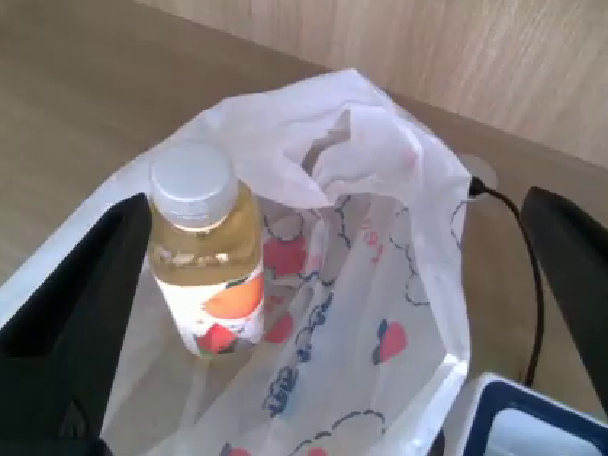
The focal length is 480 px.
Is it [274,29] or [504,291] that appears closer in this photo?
[504,291]

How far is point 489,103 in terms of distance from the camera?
0.463 meters

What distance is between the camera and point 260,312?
30.8 cm

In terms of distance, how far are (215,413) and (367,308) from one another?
125mm

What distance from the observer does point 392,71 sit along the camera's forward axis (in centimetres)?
48.9

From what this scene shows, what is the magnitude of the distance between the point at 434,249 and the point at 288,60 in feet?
1.136

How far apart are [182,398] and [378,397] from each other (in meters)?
0.135

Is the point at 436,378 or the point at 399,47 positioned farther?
the point at 399,47

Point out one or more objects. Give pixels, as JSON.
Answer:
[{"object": "black cable", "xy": [534, 269]}]

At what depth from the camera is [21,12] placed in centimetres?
57.4

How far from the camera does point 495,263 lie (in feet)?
1.270

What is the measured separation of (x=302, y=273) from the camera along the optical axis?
14.32 inches

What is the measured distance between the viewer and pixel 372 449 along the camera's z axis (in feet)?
0.761

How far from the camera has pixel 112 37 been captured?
1.862 ft

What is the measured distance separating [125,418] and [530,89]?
1.417 feet

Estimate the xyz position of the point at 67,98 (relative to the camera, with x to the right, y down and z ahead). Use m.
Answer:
(-0.257, -0.141, 0.499)

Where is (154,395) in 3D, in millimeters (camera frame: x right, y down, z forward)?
(-101, 113, 309)

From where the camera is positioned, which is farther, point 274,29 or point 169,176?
point 274,29
